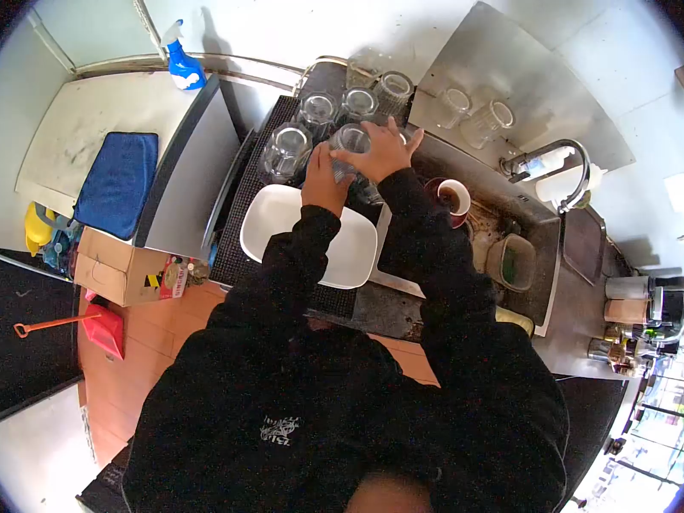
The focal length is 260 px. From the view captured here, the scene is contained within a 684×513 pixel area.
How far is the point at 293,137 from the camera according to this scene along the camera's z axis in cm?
41.1

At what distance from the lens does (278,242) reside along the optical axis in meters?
0.39

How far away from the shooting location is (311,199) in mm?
404

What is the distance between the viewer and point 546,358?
562 millimetres

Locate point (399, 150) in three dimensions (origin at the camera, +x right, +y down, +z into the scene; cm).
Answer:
(8.5, -15.7, 36.3)

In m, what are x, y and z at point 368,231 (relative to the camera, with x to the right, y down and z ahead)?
(0.050, -0.046, 0.490)

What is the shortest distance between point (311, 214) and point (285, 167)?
0.10m

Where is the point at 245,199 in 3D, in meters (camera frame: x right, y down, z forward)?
(-0.185, -0.110, 0.472)

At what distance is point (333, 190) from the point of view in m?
0.40

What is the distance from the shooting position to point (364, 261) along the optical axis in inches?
18.98

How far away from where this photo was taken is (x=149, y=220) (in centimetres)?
52.0

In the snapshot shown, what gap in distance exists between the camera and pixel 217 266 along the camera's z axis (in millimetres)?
454

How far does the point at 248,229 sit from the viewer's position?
1.381 feet
